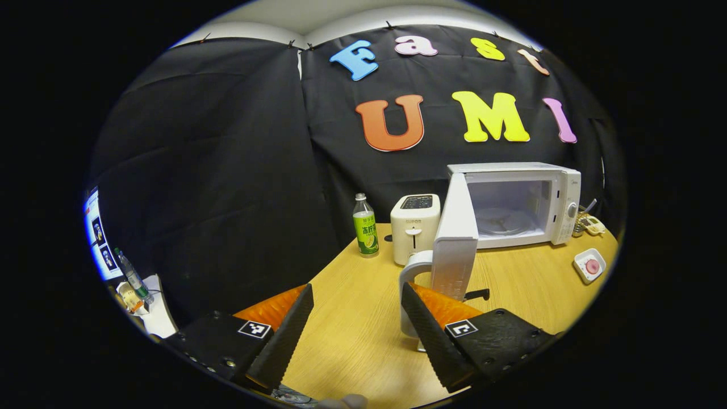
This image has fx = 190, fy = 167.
The surface at [508, 221] is how far from the camera, in millimetres? A rough figure will do. Answer: Approx. 413 mm.
Which has the larger distance to the camera, the surface at [410, 75] or the surface at [331, 296]? Answer: The surface at [410, 75].
Based on this photo, what's the distance between the surface at [410, 75] and the surface at [331, 296], in millimetres? A rough figure will do. Answer: Approx. 978 mm.
Is the separation between the surface at [501, 131] and the camera under 1000 mm? Answer: Yes.
Judging by depth only, is the surface at [406, 178] nearer to the viewer than the surface at [285, 312]? Answer: No.
